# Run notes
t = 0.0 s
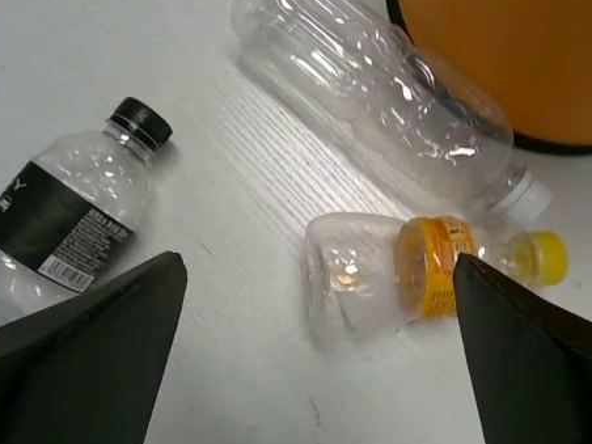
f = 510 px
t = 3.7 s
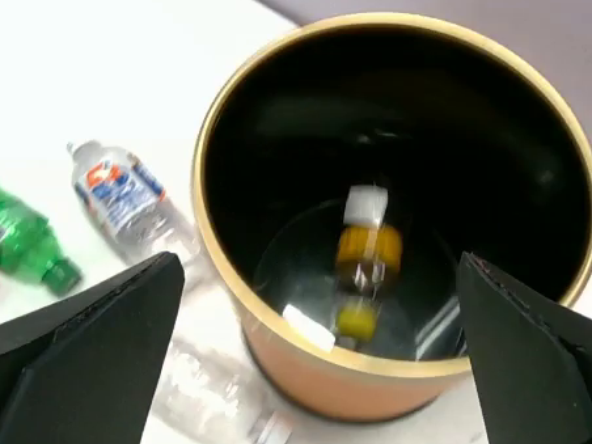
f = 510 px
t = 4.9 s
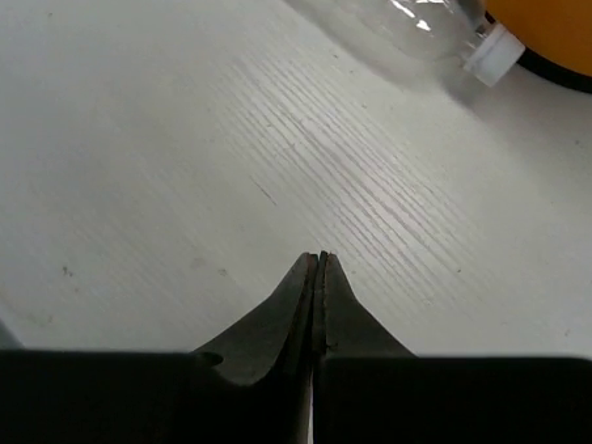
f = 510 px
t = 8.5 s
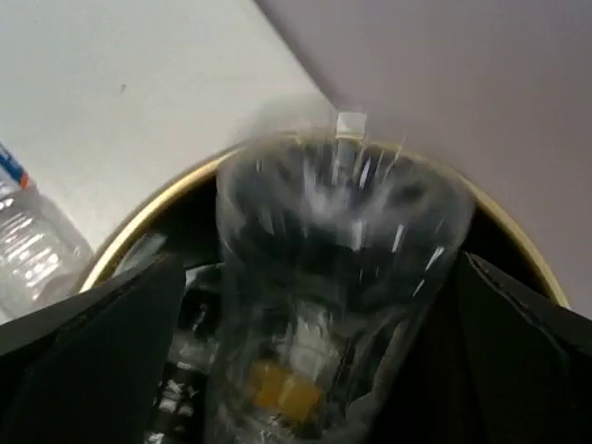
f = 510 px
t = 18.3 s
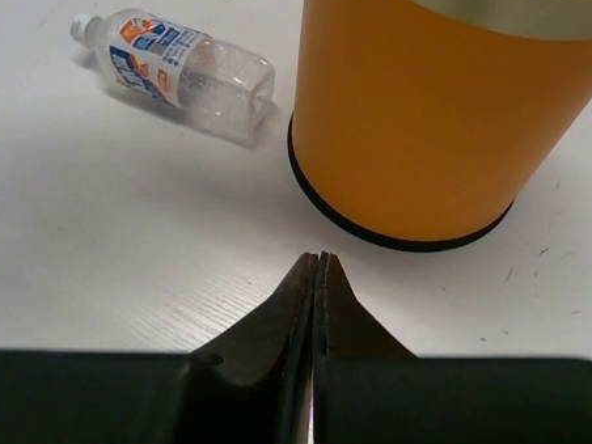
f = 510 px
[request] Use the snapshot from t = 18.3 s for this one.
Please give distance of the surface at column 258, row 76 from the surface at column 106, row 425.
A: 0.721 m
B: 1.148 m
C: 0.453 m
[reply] C
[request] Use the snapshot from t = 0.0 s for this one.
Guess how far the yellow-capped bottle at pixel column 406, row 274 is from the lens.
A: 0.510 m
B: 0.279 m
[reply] B
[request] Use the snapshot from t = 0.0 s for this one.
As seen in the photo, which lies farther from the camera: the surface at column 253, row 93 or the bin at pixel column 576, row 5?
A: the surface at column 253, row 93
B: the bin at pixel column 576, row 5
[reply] A
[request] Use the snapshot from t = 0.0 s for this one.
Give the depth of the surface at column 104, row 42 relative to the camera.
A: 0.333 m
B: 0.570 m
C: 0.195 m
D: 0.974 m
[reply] A
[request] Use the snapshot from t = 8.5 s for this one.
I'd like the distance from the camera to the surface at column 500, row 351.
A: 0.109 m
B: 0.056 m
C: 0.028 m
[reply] A
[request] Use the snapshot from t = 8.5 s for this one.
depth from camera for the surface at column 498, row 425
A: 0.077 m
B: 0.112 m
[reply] B
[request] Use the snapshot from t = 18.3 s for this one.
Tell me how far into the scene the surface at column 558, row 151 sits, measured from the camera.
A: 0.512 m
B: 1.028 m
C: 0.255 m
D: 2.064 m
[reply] A
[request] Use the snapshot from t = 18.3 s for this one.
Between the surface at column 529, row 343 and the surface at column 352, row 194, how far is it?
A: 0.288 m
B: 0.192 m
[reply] B
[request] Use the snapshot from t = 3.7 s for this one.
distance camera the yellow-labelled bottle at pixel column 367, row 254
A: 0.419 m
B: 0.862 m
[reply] A
